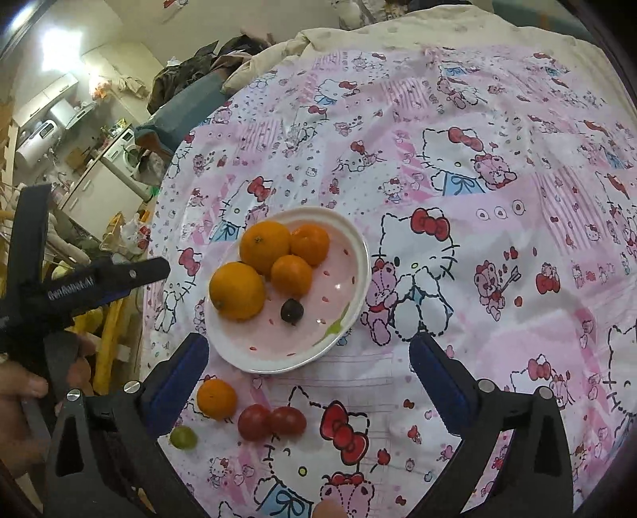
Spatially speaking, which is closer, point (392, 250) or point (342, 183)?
point (392, 250)

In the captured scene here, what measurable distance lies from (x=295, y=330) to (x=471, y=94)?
0.444 m

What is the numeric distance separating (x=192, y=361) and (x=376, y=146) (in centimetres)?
34.7

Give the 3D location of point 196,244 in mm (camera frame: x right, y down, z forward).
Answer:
(-176, -34, 355)

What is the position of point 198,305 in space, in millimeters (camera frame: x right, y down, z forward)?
(-148, 53, 304)

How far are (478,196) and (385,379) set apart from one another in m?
0.206

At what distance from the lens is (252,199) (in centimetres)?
36.7

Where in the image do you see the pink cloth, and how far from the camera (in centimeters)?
[497,247], 17.6 centimeters

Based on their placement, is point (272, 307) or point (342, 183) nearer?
point (272, 307)

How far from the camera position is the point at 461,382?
0.066 meters

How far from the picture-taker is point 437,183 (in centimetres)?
24.0

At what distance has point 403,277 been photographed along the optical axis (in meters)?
0.212

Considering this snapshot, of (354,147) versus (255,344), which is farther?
(354,147)

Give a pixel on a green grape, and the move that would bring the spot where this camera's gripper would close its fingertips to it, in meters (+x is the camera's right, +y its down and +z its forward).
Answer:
(183, 437), offset (-0.139, 0.153, 0.066)

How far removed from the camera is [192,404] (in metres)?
0.232

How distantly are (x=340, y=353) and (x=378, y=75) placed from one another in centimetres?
57.8

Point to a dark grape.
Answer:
(291, 311)

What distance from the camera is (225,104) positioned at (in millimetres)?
499

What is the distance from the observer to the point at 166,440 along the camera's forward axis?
210 mm

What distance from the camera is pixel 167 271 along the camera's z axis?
0.172 metres
